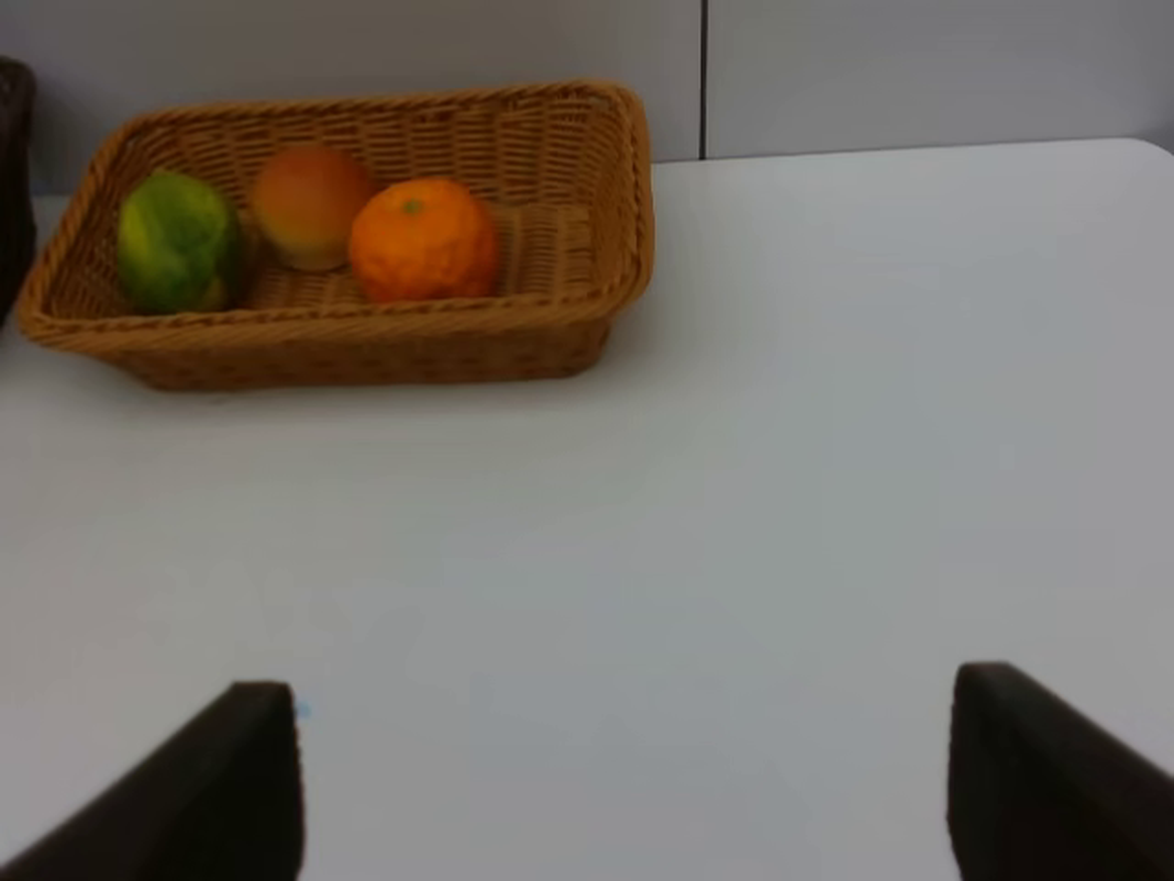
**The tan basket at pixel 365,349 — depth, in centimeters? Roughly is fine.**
about 52 cm

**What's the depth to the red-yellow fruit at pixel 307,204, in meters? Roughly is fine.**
about 0.59 m

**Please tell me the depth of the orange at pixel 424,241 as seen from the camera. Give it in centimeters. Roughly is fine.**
about 54 cm

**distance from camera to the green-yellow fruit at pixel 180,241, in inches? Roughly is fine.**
about 21 in

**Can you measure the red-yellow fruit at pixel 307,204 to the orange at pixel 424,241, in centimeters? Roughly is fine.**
about 9 cm

